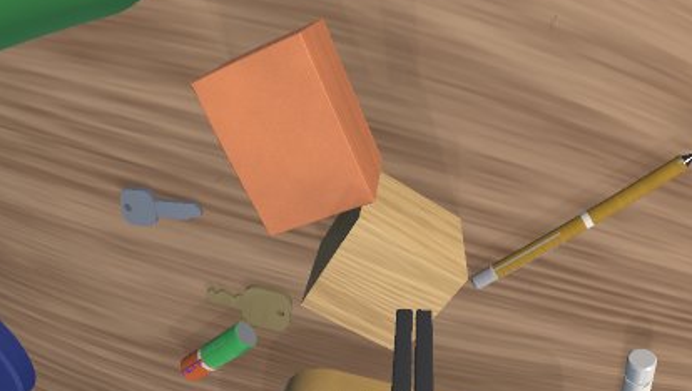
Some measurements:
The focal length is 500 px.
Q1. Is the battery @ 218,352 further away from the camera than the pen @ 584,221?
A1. Yes

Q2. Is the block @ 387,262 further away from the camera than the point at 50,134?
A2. No

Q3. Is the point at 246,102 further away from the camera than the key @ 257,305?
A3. No

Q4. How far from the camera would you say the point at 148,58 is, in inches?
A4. It's about 7.6 in away.

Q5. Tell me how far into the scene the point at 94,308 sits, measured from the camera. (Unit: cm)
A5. 26.1 cm or so.

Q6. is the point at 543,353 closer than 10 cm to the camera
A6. No

